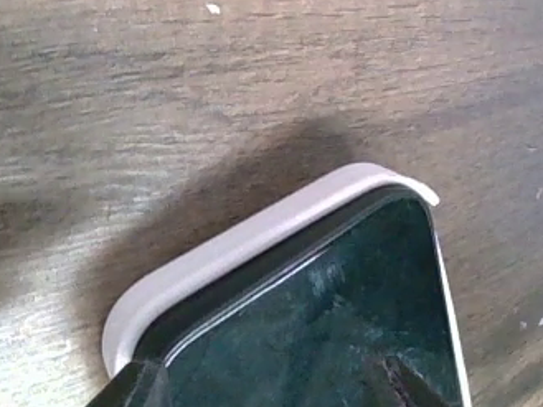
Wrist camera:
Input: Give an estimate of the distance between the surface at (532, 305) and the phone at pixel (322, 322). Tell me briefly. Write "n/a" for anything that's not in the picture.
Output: 12.7 centimetres
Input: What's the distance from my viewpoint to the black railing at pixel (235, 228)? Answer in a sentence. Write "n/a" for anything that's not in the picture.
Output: n/a
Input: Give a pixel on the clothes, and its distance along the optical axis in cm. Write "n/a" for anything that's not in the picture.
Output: n/a
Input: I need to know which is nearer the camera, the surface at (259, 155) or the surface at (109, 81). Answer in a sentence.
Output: Pretty sure it's the surface at (109, 81).
